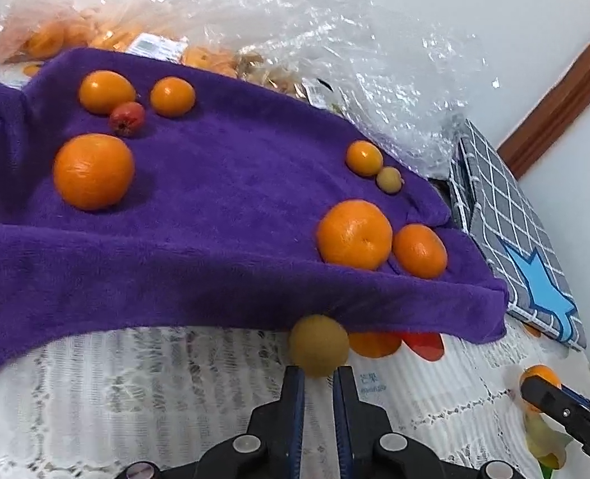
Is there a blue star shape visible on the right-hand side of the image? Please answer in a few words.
Yes, there is.
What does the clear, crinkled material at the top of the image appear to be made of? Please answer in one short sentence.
It appears to be made of thin transparent plastic.
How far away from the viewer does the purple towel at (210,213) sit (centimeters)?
18.7 cm
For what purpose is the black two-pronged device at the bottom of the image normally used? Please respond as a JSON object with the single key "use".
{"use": "gripping and picking up objects"}
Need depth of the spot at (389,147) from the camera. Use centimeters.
32.1 cm
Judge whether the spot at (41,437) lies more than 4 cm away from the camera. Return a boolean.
true
